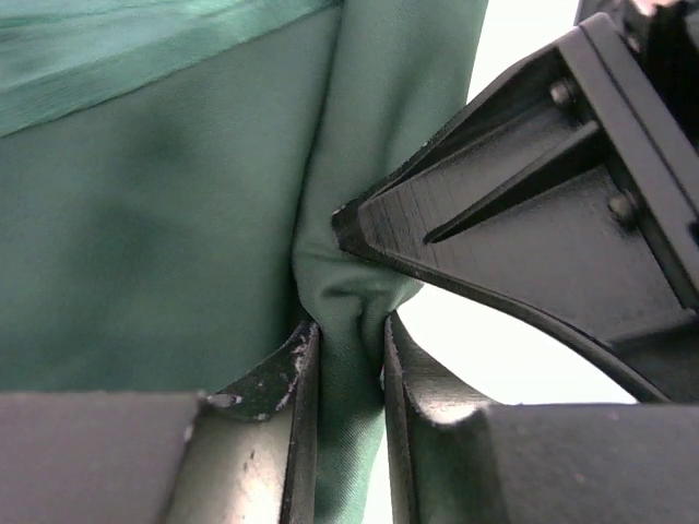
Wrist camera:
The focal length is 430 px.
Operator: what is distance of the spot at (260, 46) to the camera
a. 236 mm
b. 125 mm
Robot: b
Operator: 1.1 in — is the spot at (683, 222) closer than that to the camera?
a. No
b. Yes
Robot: a
